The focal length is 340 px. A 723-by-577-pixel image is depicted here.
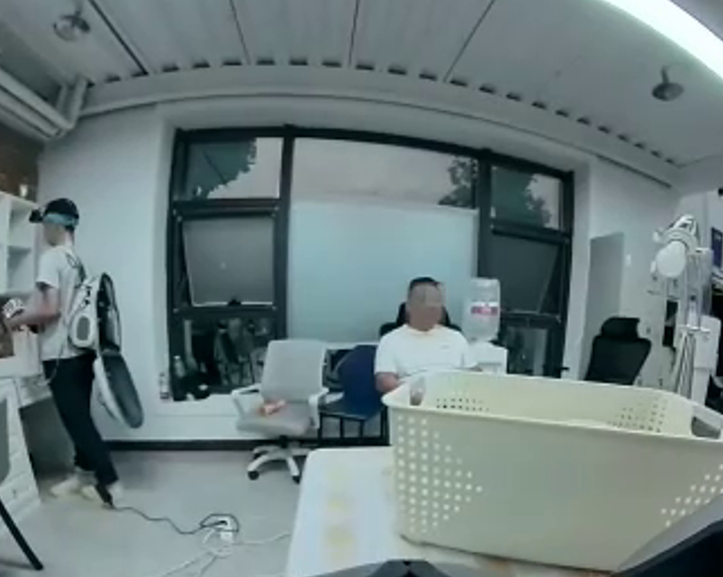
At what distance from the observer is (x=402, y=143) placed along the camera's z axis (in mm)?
2973

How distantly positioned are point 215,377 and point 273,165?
5.937ft

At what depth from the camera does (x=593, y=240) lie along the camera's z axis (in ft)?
8.85

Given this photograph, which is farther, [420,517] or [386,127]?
[386,127]

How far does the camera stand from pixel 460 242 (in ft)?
9.73

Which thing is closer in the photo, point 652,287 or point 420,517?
point 420,517

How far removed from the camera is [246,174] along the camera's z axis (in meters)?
2.88

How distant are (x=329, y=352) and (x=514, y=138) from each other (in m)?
2.36

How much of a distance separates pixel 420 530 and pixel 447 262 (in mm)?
2803

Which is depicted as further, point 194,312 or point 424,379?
point 194,312

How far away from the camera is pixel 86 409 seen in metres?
1.56

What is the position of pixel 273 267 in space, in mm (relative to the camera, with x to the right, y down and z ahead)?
(-706, -186, 2820)

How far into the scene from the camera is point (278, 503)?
159.9 cm

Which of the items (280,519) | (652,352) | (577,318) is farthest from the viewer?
(577,318)

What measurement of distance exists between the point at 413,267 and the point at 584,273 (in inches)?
61.31

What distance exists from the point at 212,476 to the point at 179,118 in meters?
2.71

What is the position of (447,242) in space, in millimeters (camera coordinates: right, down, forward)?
(723, -415, 2957)

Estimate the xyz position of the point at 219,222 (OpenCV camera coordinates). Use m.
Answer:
(-1.150, -0.576, 2.830)

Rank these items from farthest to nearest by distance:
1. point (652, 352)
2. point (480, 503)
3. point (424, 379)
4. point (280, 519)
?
1. point (652, 352)
2. point (280, 519)
3. point (424, 379)
4. point (480, 503)

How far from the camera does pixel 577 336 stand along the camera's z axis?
275.6cm

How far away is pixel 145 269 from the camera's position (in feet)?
7.91

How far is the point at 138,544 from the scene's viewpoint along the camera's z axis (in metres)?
1.16

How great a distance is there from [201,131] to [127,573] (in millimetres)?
3117
